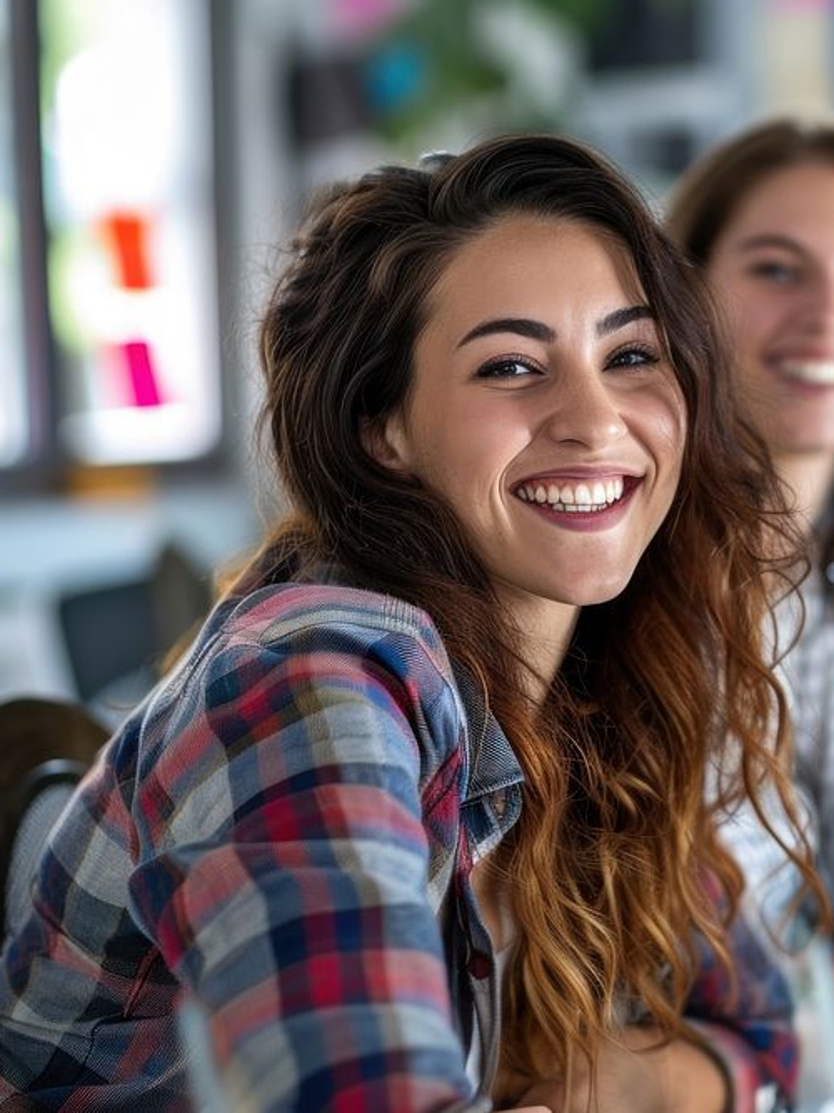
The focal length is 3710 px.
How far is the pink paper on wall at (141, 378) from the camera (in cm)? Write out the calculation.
Edges: (134, 339), (147, 408)
True span ~ 9.4 cm
Span in pixels = sqrt((147 - 134)**2 + (408 - 339)**2) = 70 px
Distance from the camera = focal length * true span / span in pixels = 3710 * 9.4 / 70 = 498.2 cm
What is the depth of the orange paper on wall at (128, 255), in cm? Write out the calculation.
Edges: (123, 210), (131, 291)
True span ~ 10.9 cm
Span in pixels = sqrt((131 - 123)**2 + (291 - 210)**2) = 81 px
Distance from the camera = focal length * true span / span in pixels = 3710 * 10.9 / 81 = 499.2 cm
